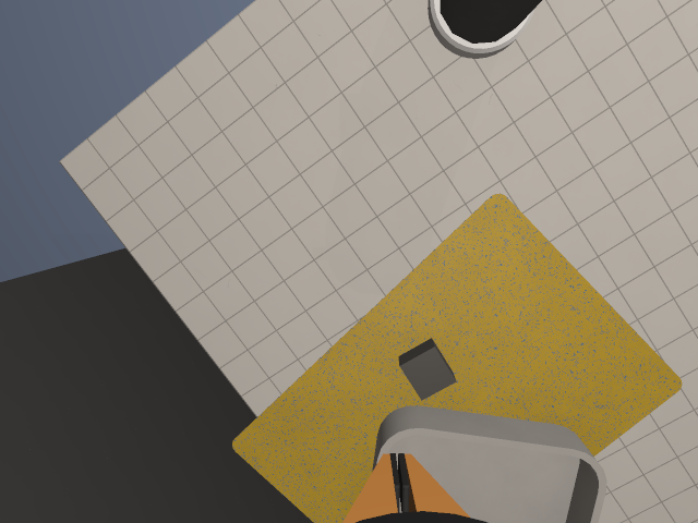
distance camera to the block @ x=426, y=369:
17.2 inches
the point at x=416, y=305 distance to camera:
17.7 inches
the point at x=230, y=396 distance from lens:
42.0 inches
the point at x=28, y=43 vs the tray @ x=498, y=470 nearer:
the tray @ x=498, y=470
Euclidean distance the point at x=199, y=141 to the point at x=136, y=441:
22.3 inches
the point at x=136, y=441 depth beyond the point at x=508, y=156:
13.0 inches
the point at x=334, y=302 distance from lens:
17.9 inches
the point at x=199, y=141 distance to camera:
17.1 inches
